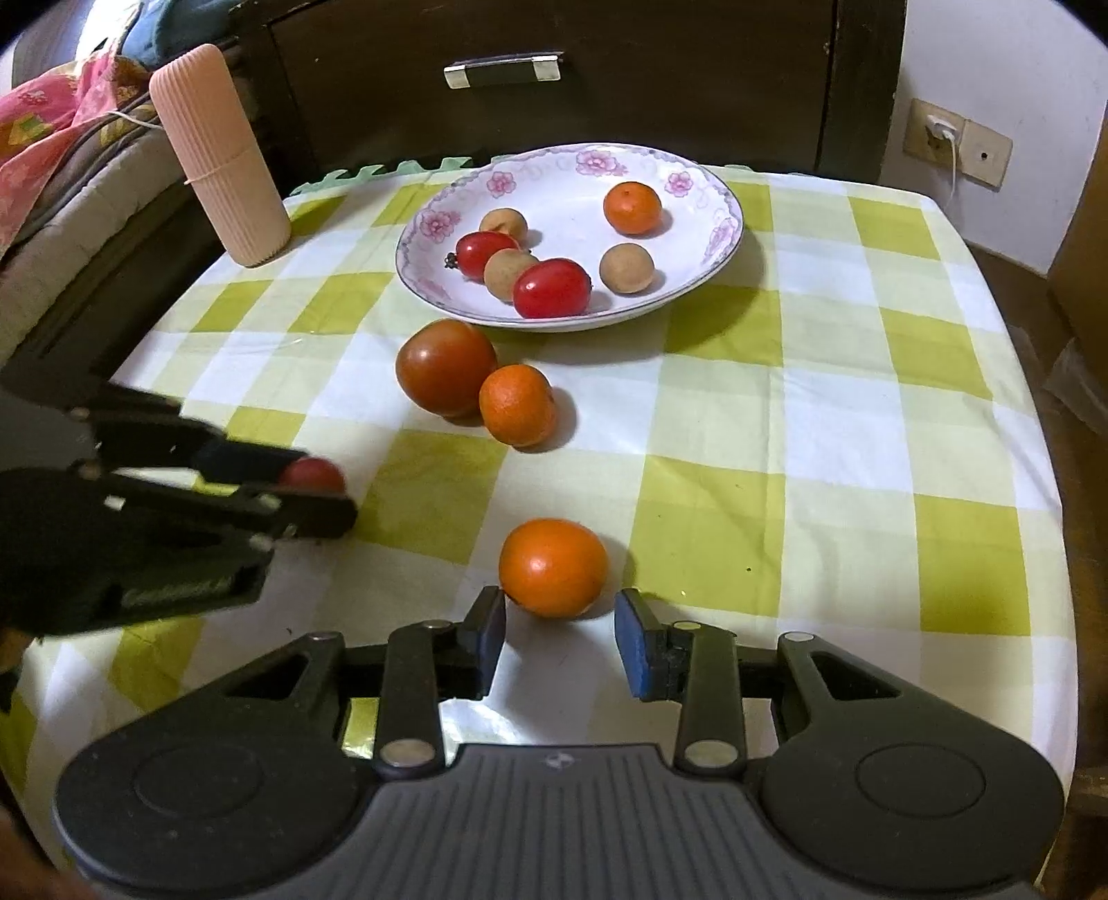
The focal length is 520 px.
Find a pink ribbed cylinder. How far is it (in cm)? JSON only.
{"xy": [213, 123], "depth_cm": 22.8}
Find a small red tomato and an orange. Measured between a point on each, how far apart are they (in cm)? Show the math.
Small red tomato: at (552, 289), depth ≈ 21.5 cm
Orange: at (552, 561), depth ≈ 13.9 cm
Difference in the image plane ≈ 10.6 cm
Depth difference = 21.5 - 13.9 = 7.6 cm
Total distance = √(difference in the image plane² + depth difference²) = √(10.6² + 7.6²) = 13.0 cm
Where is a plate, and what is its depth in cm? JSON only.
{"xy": [559, 185], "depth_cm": 29.7}
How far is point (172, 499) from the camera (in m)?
0.111
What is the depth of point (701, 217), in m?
0.253
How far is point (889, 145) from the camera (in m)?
0.507
